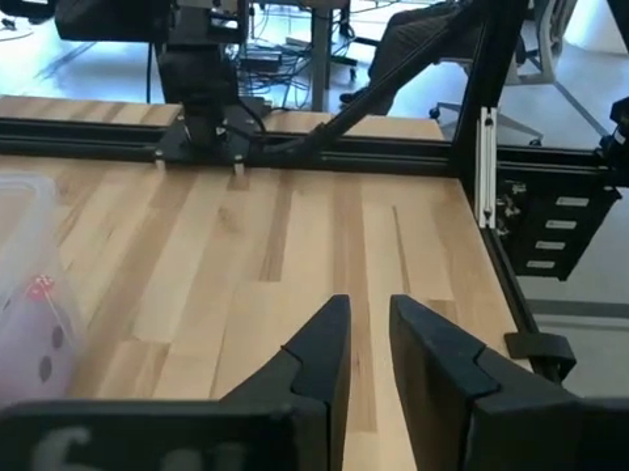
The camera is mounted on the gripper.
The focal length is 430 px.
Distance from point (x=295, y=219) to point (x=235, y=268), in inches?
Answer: 4.1 in.
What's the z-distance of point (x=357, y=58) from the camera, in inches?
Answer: 129.6 in.
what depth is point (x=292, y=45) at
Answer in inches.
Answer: 123.2 in.
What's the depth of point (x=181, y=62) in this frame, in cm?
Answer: 50.8 cm.
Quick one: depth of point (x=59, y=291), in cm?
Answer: 33.2 cm.
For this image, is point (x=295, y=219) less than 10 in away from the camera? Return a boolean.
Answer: False
